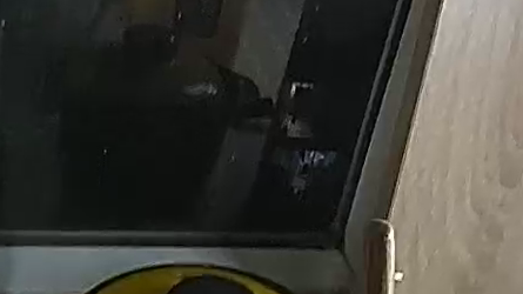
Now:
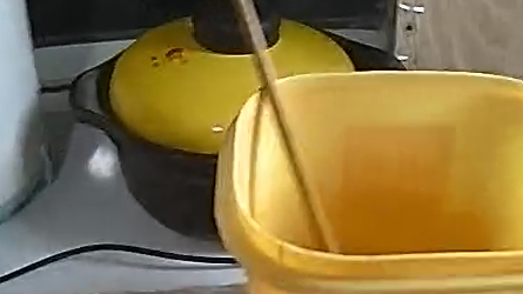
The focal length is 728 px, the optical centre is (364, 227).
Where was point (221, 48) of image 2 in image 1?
out of view
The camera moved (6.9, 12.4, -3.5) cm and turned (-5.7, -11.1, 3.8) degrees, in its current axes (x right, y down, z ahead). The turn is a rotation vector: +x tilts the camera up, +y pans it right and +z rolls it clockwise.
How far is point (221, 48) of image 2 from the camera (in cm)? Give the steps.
In image 1: out of view, so can't triangulate
Estimated depth ≈ 37.8 cm
